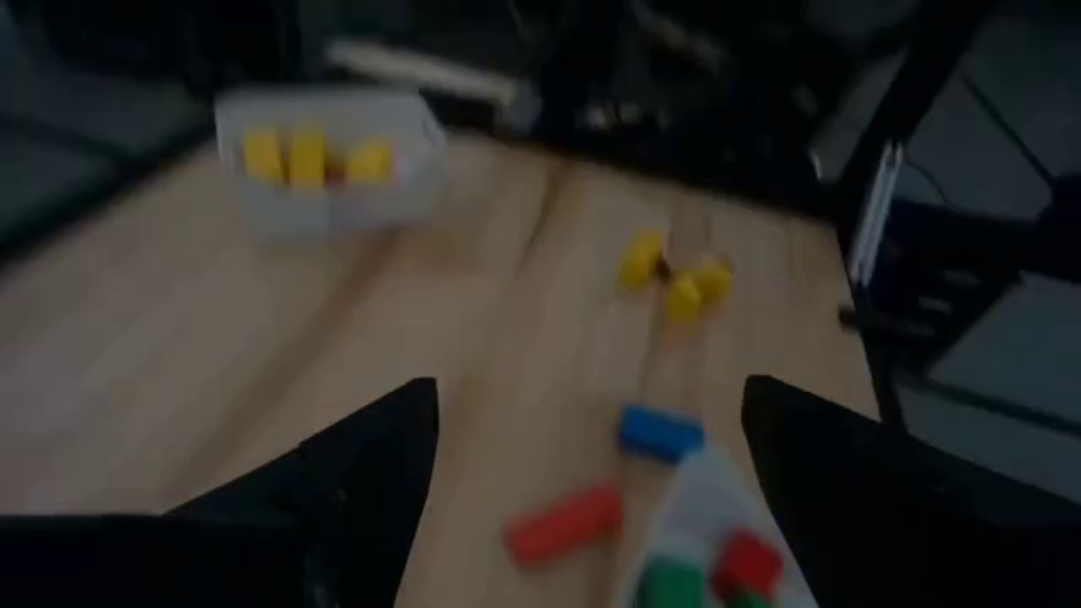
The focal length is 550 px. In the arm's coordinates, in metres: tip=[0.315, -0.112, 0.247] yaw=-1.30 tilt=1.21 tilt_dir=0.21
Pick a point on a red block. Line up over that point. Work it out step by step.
Red block: at (583, 517)
Spot straight below the gripper: below the picture
Gap right in the picture ~ 0.055 m
Gap up in the picture ~ 0.103 m
Picture right, in the arm's axes = (cos(yaw), sin(yaw)) = (cos(-1.30), sin(-1.30)) = (0.267, -0.964)
Picture up, in the arm's axes = (-sin(yaw), cos(yaw)) = (0.964, 0.267)
Move = gap right * picture right + gap up * picture up = 0.055 * (0.267, -0.964) + 0.103 * (0.964, 0.267) = (0.114, -0.026) m
Goal = tip + move = (0.315, -0.112) + (0.114, -0.026) = (0.429, -0.138) m
Length of the move = sqrt(0.114**2 + (-0.026)**2) = 0.117 m
Lined up already (within 0.02 m)? 0.117 >= 0.02, so no
